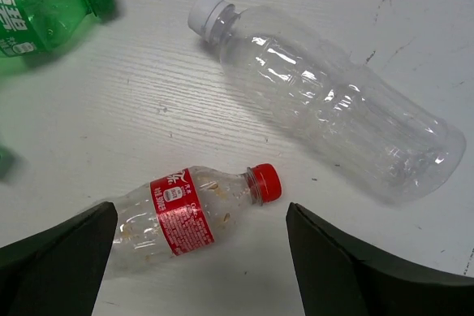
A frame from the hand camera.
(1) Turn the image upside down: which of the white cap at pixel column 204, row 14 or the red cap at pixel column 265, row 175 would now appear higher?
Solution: The red cap
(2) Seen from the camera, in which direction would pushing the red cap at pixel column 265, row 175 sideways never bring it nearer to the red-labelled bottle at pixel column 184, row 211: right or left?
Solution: Right
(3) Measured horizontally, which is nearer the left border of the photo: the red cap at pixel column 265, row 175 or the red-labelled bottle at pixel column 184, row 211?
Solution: The red-labelled bottle
